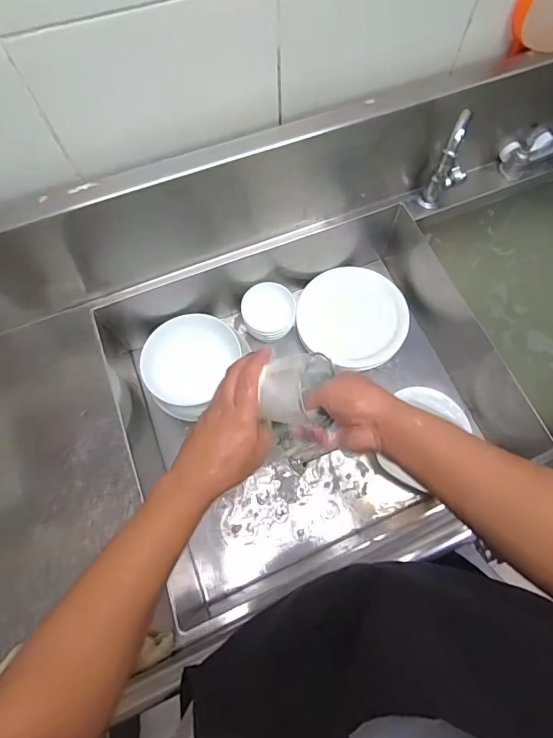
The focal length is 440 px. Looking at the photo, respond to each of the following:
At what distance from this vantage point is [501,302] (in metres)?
0.764

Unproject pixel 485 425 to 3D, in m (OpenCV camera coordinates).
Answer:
(0.411, 0.109, 0.855)

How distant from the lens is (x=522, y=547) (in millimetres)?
375

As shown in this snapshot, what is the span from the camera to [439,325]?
0.885 metres

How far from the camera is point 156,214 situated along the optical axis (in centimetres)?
78.9

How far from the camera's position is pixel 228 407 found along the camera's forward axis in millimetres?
474

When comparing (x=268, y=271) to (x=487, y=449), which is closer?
(x=487, y=449)

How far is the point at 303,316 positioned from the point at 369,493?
363mm

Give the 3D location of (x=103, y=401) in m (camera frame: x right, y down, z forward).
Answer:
(-0.266, 0.046, 0.701)

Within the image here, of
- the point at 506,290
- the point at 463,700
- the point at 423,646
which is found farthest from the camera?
the point at 506,290

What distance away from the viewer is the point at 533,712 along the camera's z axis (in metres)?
0.210

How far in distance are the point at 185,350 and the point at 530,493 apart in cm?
63.0

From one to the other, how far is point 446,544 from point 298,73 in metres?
0.740

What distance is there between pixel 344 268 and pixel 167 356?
1.346ft

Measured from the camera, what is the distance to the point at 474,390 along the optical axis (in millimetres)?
869

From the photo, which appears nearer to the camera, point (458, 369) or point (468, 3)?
point (468, 3)

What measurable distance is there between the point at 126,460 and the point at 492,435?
66.5 centimetres

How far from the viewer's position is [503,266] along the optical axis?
0.780 meters

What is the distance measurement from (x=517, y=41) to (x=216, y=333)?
702 millimetres

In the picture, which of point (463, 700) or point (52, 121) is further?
point (52, 121)

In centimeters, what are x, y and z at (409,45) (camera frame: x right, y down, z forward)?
(20.8, -50.9, 63.5)

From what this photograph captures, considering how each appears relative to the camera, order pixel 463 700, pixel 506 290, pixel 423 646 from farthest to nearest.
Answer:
pixel 506 290
pixel 423 646
pixel 463 700

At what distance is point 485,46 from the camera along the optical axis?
2.072ft
